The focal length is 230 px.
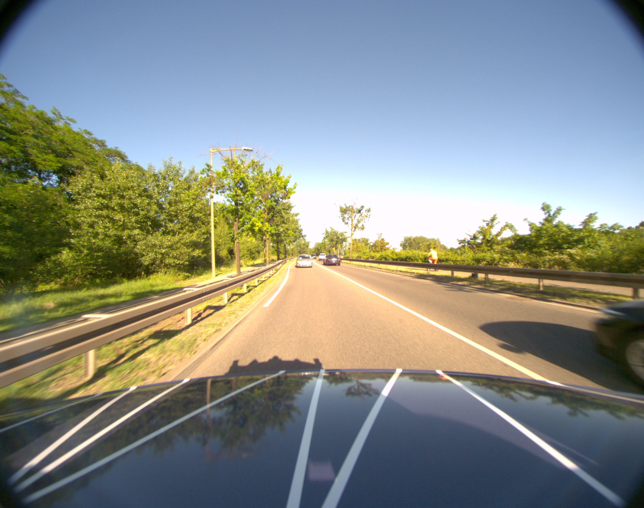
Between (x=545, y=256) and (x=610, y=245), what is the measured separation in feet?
7.55

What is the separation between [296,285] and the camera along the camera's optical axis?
11.5 meters

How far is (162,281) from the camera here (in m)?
11.4

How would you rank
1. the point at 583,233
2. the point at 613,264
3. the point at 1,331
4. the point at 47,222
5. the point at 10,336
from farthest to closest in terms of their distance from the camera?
the point at 583,233 > the point at 613,264 > the point at 47,222 > the point at 1,331 > the point at 10,336

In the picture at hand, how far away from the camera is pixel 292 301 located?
7824 millimetres

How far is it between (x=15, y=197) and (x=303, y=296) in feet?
51.7

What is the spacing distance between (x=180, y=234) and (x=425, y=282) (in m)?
15.1

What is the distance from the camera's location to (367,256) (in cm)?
3989

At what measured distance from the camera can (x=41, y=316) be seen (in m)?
5.87

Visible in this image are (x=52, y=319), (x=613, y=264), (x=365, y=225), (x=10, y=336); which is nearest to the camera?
(x=10, y=336)

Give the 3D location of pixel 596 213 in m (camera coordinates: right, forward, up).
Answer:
(12.75, 10.54, 2.00)

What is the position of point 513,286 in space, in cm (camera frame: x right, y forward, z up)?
(759, 901, -119)

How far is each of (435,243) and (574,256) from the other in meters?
19.6

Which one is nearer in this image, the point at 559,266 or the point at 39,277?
the point at 39,277

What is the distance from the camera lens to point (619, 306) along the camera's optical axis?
17.9 ft

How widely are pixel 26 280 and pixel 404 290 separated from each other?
1412 centimetres

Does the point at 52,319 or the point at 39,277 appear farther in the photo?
the point at 39,277

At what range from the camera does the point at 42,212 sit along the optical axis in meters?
7.75

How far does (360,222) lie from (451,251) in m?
15.4

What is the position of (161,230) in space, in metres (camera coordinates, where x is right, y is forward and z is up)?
(-9.67, 13.49, 1.56)

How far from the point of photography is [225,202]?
8.17 metres

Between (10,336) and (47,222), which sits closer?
(10,336)

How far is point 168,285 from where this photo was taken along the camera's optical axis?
11.3 metres
